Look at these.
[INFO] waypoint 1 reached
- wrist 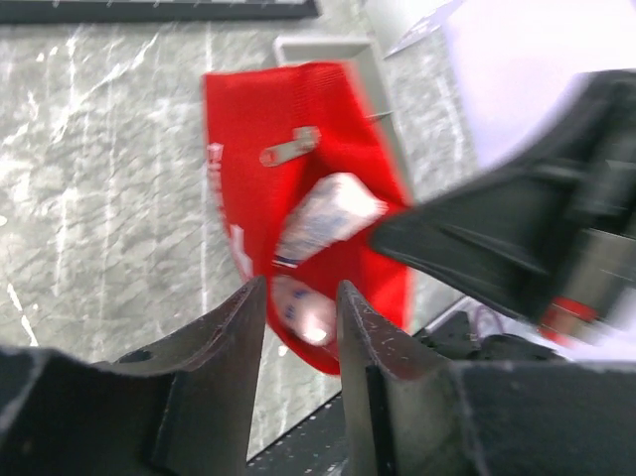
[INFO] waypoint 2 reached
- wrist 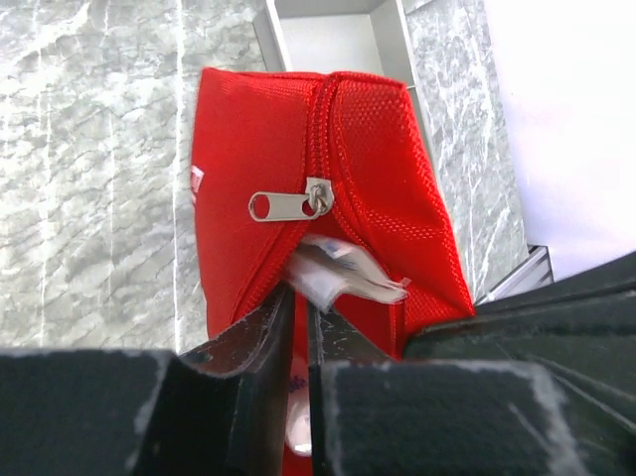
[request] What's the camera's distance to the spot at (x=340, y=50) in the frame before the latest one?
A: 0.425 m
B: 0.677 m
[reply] A
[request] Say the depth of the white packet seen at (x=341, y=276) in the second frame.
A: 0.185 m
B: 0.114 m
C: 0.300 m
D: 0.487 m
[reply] B
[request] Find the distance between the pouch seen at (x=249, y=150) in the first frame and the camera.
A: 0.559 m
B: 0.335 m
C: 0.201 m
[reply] C
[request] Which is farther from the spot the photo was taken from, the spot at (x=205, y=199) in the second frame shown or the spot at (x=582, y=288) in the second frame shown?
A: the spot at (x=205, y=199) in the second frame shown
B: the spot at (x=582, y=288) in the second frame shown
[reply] A
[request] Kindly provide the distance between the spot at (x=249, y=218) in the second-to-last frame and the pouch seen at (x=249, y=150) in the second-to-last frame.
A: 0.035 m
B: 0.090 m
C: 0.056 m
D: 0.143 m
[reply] A
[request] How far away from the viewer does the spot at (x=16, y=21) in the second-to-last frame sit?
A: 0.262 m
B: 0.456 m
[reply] A
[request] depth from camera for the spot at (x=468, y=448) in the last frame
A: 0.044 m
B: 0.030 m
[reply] B
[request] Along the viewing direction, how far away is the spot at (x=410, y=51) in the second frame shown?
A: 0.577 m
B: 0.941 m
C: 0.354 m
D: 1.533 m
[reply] C
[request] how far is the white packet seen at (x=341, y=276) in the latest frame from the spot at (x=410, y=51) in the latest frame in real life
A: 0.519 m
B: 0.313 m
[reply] B
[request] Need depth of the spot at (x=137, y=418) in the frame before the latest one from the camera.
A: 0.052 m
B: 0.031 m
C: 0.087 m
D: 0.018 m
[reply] A
